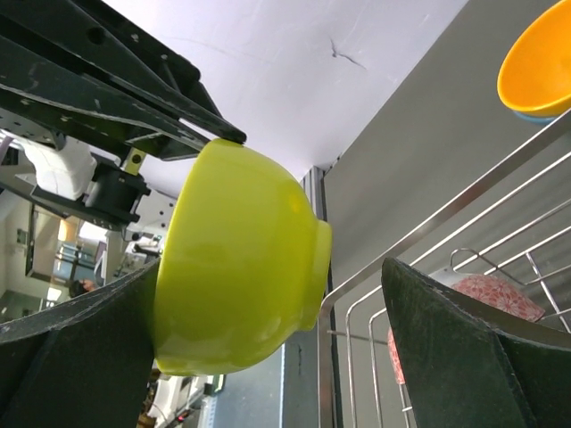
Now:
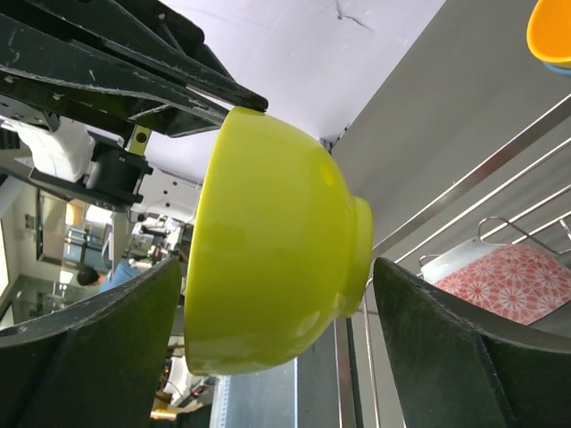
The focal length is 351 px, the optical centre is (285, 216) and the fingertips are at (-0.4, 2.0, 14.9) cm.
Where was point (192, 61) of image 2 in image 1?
[183, 98]
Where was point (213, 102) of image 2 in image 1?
[199, 134]
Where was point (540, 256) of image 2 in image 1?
[503, 286]
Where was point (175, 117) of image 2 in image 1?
[168, 143]
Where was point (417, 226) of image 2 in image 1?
[398, 254]
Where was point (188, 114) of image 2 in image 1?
[178, 142]
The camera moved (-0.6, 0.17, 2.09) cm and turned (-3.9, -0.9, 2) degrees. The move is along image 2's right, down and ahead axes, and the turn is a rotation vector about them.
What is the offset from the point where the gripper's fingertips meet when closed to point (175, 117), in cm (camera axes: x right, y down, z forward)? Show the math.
Match in image 1: (168, 143)
Lens distortion: too large to triangulate
Depth ≈ 18.4 cm
Right of the camera = (x − centre x) × depth ÷ focal length = (175 − 285) × 18.4 ÷ 351 = -5.8 cm
Down from the camera = (y − centre y) × depth ÷ focal length = (117 − 216) × 18.4 ÷ 351 = -5.2 cm
Offset = (right, down, depth) − fingertips = (-5.8, -5.2, 18.4) − (-0.4, 2.0, 14.9) = (-5.4, -7.2, 3.5) cm
Would closing now pinch that exact spot? no
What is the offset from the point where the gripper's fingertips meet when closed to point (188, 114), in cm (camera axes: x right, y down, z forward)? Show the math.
Match in image 1: (178, 142)
Lens distortion: small
With the camera's turn undone = (178, 142) rotated by (3.9, 0.9, -2) degrees = (179, 121)
Disparity in x = 179 − 188 = -9 px, too small to triangulate
Depth ≈ 17.8 cm
Right of the camera = (x − centre x) × depth ÷ focal length = (188 − 285) × 17.8 ÷ 351 = -4.9 cm
Down from the camera = (y − centre y) × depth ÷ focal length = (114 − 216) × 17.8 ÷ 351 = -5.2 cm
Offset = (right, down, depth) − fingertips = (-4.9, -5.2, 17.8) − (-0.4, 2.0, 14.9) = (-4.5, -7.2, 2.9) cm
Would closing now pinch that exact spot? no
